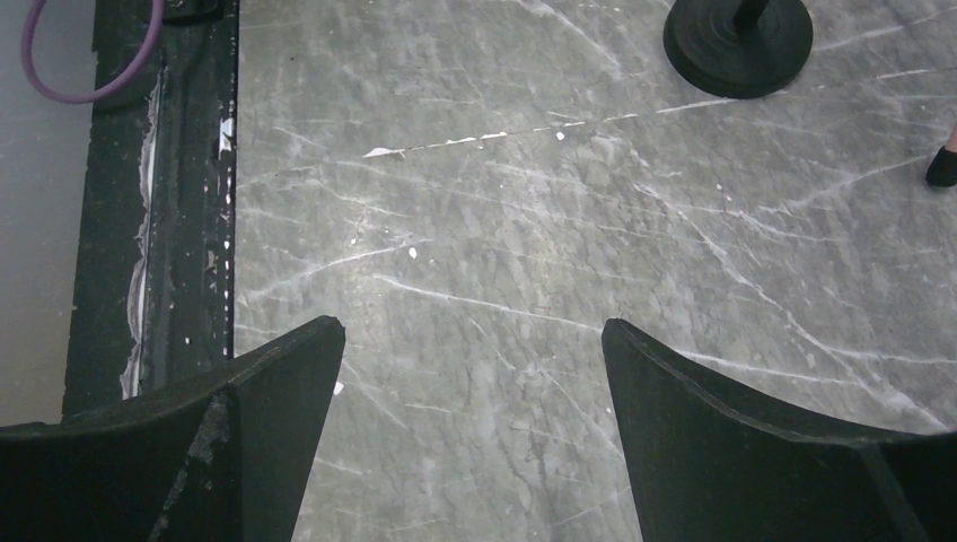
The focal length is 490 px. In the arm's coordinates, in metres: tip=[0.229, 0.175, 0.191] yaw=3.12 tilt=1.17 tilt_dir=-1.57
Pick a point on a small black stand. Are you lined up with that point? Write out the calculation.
Small black stand: pixel (736, 40)
Spot straight below the gripper: (497, 378)
Error right in the picture ~ 0.184 m
Error up in the picture ~ 0.248 m
Picture right, in the arm's axes = (cos(yaw), sin(yaw)) = (cos(3.12), sin(3.12)) = (-1.000, 0.022)
Picture up, in the arm's axes = (-sin(yaw), cos(yaw)) = (-0.022, -1.000)
Move = error right * picture right + error up * picture up = 0.184 * (-1.000, 0.022) + 0.248 * (-0.022, -1.000) = (-0.189, -0.244) m
New position = tip + move = (0.229, 0.175) + (-0.189, -0.244) = (0.040, -0.069) m
Distance to move = sqrt((-0.189)**2 + (-0.244)**2) = 0.309 m
Lined up (within 0.02 m)? 0.309 >= 0.02, so no
